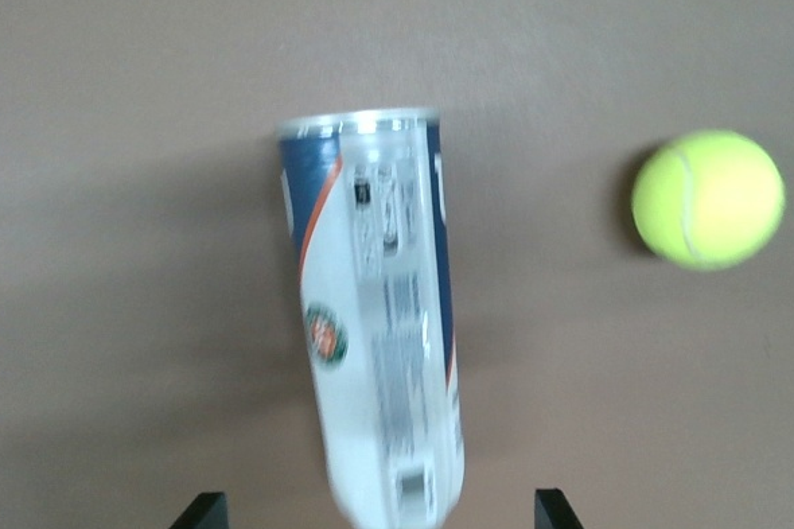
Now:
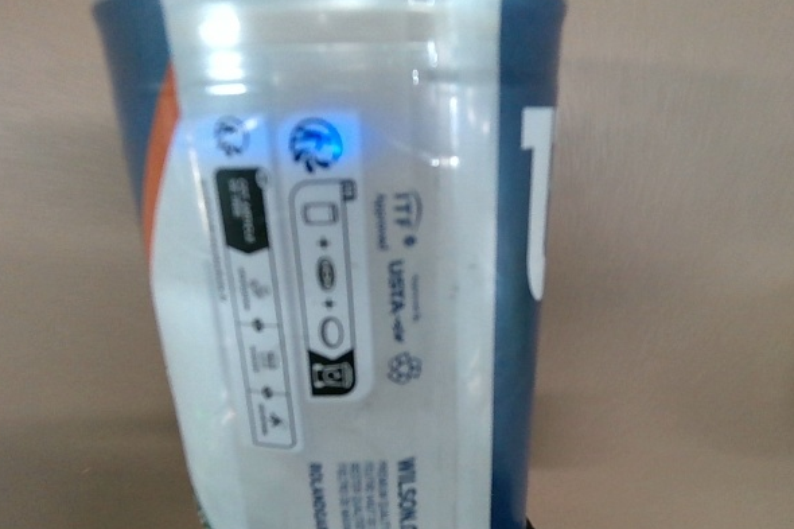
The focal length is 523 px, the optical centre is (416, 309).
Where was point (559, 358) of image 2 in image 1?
[456, 234]
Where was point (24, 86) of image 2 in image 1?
[94, 134]
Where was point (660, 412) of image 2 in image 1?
[526, 255]
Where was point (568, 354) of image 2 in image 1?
[461, 230]
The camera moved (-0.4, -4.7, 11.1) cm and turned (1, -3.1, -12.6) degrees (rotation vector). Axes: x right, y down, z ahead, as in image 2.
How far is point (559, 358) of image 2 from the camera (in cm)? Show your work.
In image 1: (456, 234)
Lens distortion: small
Without the rotation = (456, 234) rotated by (-1, 3.1, 12.6) degrees = (499, 256)
Parallax in y = 256 - 358 = -102 px
Pixels from centre = 256 - 309 = -53 px
Depth = (focal length * move down - pixels from centre * move ahead) / parallax = (523 * (-4.7) - (-53) * 11.1) / (-102) = (-2458.1 - (-588.3)) / (-102) = -1869.8 / (-102) = 18.3 cm
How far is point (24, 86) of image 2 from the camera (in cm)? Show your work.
In image 1: (94, 134)
Lens distortion: small
Without the rotation = (94, 134) rotated by (-1, 3.1, 12.6) degrees = (176, 88)
Parallax in x = 176 - 24 = 152 px
Pixels from centre = 176 - 416 = -240 px
Depth = (focal length * move right - pixels from centre * move ahead) / parallax = (523 * (-0.4) - (-240) * 11.1) / 152 = (-209.2 - (-2664)) / 152 = 2454.8 / 152 = 16.2 cm
